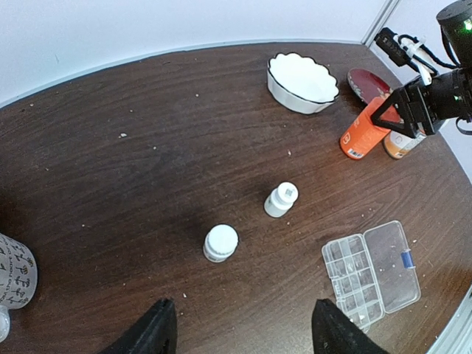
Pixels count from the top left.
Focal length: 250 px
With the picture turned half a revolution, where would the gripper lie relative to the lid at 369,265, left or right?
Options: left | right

right

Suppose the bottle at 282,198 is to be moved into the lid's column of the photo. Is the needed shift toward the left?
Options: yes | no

no

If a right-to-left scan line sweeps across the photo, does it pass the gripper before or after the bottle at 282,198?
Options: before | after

after

